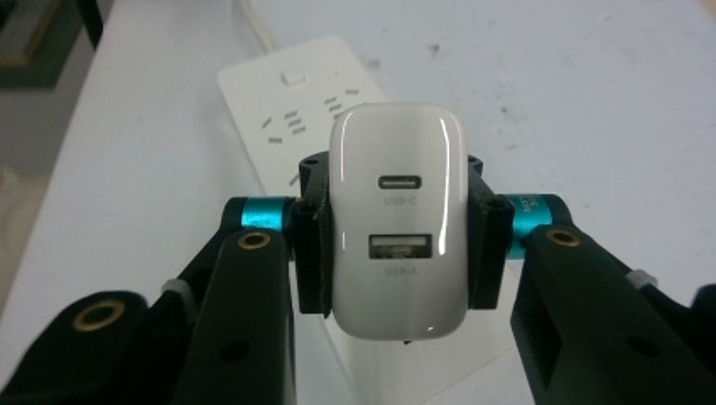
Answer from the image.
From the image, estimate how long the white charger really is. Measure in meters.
0.062 metres
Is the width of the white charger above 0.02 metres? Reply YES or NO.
YES
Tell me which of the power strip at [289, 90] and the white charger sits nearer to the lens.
The white charger
